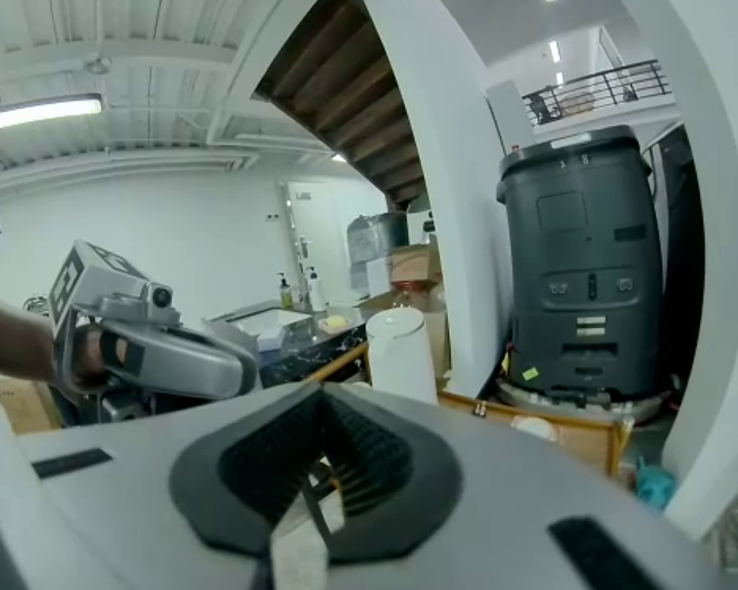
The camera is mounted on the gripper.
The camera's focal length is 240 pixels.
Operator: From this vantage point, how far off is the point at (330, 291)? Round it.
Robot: 3.7 m.
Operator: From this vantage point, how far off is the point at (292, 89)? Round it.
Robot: 1.6 m.
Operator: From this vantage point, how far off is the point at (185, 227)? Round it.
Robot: 2.3 m.
